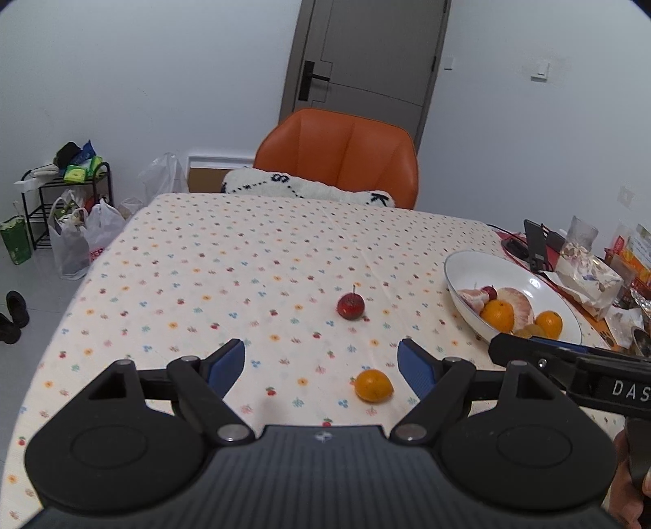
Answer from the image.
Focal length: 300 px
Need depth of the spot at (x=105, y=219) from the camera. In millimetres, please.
1127 mm
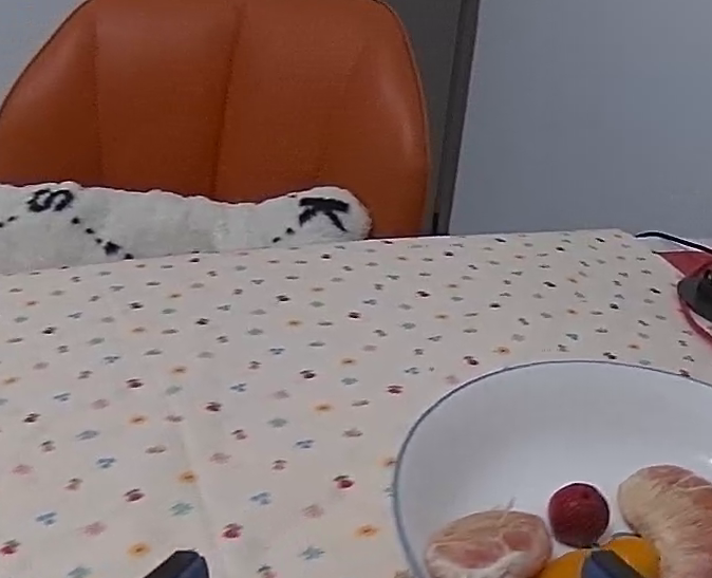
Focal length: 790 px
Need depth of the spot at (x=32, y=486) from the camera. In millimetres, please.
304 mm
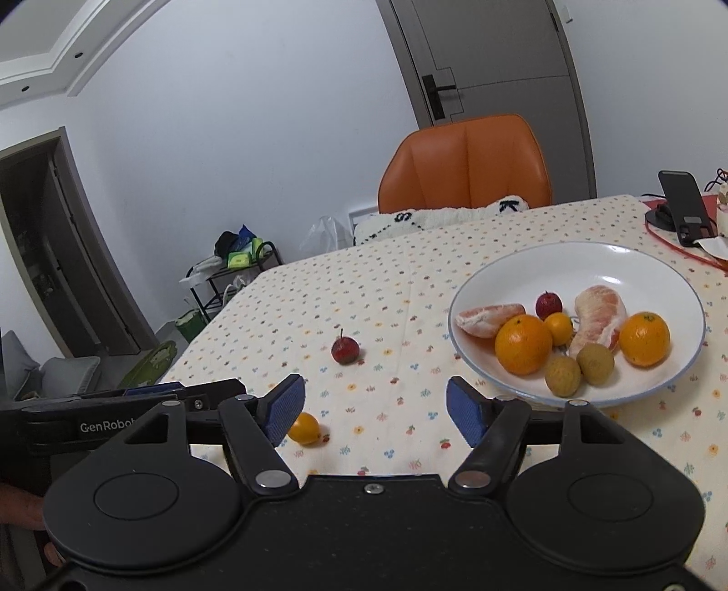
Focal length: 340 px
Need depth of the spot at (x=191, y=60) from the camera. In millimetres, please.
1446 mm
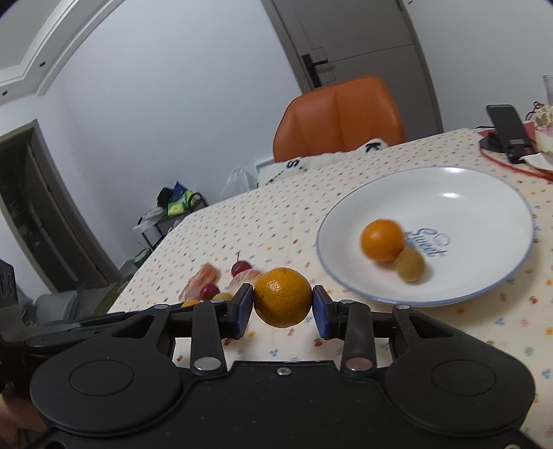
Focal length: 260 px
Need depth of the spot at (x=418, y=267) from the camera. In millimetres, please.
179 mm
